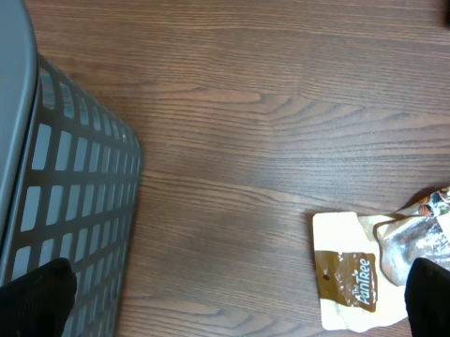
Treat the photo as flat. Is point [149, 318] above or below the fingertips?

In the photo, point [149, 318] is below the fingertips.

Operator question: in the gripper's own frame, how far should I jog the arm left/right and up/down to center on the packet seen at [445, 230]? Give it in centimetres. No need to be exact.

Move the gripper 24 cm right and 14 cm down.

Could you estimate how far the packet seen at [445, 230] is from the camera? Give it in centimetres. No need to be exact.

Roughly 33 cm.

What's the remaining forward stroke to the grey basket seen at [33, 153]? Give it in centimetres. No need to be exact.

Roughly 8 cm ahead of the tips.

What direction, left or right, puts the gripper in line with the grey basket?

Left!

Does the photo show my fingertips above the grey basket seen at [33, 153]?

No.

